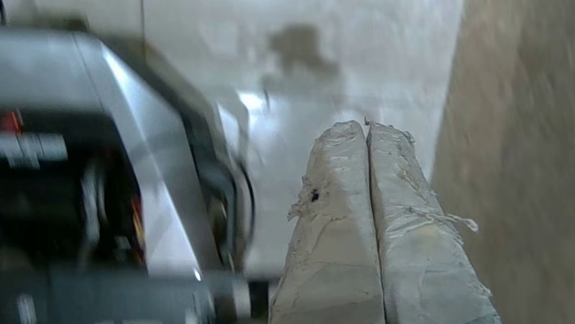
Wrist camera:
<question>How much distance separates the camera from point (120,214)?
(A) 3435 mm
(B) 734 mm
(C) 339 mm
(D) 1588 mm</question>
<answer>(B) 734 mm</answer>
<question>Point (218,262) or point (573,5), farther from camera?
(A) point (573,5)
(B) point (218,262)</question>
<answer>(B) point (218,262)</answer>
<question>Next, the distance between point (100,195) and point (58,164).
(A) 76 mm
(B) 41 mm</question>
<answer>(A) 76 mm</answer>
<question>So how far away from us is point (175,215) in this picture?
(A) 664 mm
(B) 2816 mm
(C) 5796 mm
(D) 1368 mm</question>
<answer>(A) 664 mm</answer>
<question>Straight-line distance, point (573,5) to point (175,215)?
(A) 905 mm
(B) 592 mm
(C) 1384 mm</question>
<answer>(B) 592 mm</answer>
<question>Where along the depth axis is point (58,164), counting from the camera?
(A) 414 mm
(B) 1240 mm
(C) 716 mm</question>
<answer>(C) 716 mm</answer>
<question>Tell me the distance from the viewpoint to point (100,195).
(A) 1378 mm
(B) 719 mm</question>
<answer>(B) 719 mm</answer>
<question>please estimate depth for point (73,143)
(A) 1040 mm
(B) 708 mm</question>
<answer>(B) 708 mm</answer>
